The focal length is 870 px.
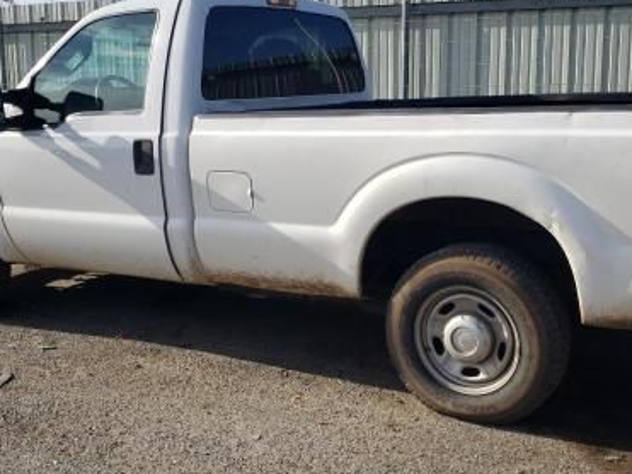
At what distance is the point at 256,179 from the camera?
454 centimetres

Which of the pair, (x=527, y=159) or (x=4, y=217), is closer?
(x=527, y=159)

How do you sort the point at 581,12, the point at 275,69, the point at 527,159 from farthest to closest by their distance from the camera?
the point at 581,12
the point at 275,69
the point at 527,159

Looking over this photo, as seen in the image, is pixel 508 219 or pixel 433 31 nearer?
pixel 508 219

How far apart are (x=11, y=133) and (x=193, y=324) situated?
1.68 metres

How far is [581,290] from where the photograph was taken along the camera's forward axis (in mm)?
3735

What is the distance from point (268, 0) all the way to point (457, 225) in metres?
2.09

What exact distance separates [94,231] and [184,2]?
4.69 feet

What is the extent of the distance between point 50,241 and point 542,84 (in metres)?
6.14

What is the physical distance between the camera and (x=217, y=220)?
4.72 meters

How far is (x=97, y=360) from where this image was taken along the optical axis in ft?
17.2

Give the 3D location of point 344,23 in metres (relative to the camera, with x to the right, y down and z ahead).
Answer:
(0.21, -1.54, 6.27)

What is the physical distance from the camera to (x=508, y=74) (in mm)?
9812

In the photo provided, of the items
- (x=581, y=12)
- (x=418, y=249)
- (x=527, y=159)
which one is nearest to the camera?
(x=527, y=159)

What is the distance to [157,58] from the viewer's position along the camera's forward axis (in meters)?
4.93

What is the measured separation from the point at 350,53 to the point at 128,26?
1.72 meters

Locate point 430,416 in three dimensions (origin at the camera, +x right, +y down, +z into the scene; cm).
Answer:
(56, 89, 429)

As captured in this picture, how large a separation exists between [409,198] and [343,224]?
407mm

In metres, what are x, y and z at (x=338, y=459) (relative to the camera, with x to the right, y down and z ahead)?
(0.10, 0.98, 3.84)

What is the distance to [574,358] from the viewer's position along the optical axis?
5.20 meters

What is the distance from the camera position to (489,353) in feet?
13.5

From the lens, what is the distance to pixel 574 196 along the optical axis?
145 inches
